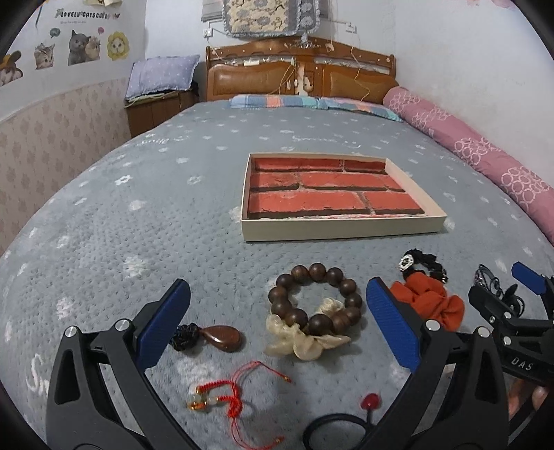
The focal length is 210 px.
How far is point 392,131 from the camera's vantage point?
94.9cm

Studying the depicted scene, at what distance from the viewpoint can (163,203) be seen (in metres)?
0.339

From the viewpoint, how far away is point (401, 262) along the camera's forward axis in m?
0.240

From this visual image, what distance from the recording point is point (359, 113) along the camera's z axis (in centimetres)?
132.8

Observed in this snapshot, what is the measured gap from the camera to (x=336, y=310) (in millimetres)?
174

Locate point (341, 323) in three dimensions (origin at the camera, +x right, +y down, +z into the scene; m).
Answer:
(0.054, 0.086, 0.159)

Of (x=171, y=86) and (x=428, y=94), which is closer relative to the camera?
(x=428, y=94)

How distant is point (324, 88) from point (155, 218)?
71.28 inches

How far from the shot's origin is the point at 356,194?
377 mm

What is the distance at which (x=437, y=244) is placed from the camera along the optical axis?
27.3cm

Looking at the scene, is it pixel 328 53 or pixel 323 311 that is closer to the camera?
pixel 323 311

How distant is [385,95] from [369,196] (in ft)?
5.703

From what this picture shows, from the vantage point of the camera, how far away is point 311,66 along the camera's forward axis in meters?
1.503

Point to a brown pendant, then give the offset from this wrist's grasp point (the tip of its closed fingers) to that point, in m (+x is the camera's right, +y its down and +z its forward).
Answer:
(221,338), offset (-0.049, 0.069, 0.034)

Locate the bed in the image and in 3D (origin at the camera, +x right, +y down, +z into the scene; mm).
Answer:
(138, 215), at (-234, -9, 308)

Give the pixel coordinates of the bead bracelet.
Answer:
(315, 300)

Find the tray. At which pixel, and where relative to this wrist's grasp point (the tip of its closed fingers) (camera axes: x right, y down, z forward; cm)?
[343, 226], offset (8.5, -2.7, 13.7)

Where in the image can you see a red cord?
[221, 397]

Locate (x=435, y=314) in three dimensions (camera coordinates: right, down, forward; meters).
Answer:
(0.141, 0.083, 0.139)

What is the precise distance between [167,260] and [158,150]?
504 millimetres

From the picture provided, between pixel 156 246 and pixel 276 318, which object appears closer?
pixel 276 318

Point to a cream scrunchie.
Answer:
(304,339)

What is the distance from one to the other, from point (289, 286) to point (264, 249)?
70mm
